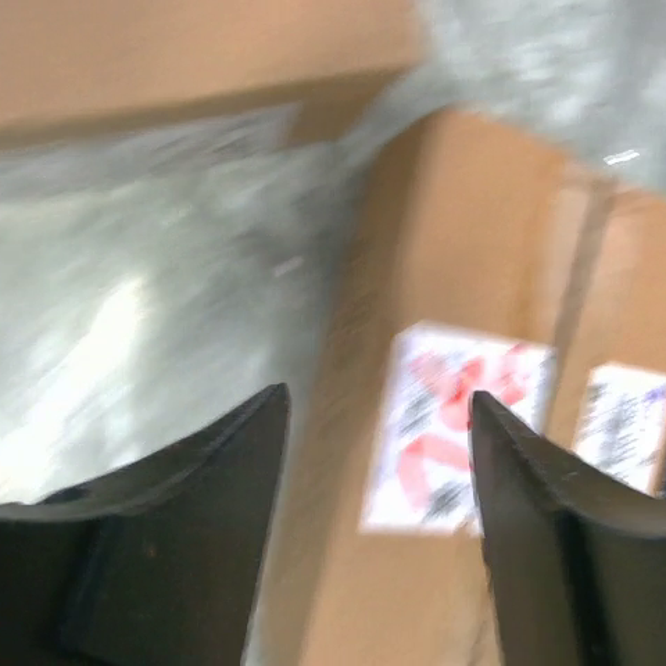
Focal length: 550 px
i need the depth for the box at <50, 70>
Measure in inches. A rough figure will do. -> Approx. 6 in.
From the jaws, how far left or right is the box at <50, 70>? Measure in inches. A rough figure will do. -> 3 in left.
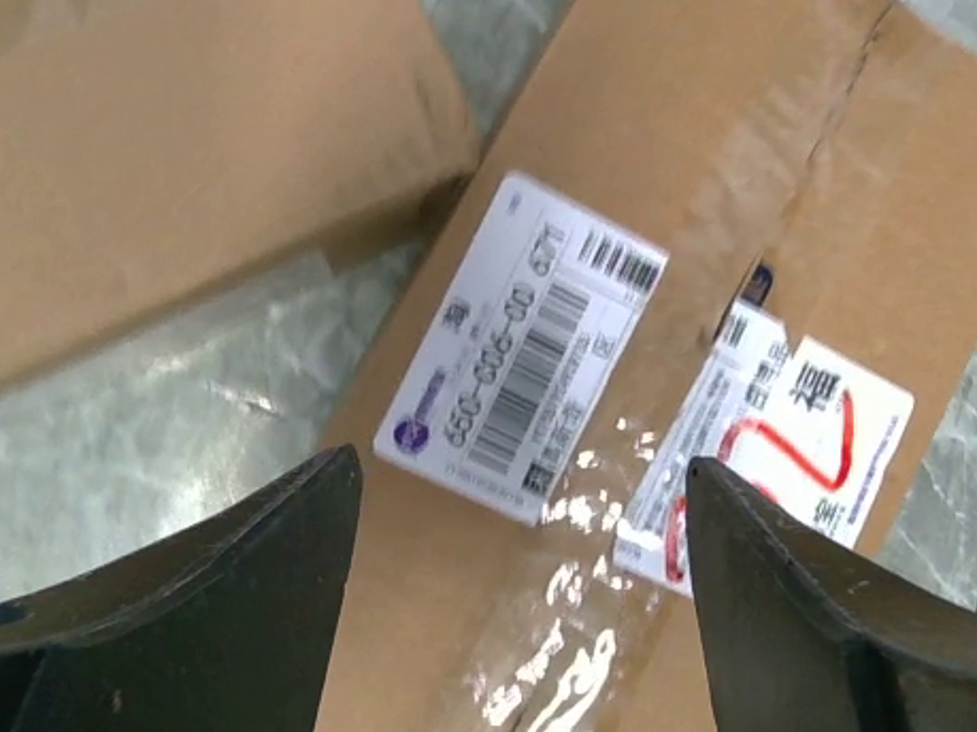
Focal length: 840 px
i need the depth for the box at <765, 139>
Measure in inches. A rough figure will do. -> Approx. 9 in.
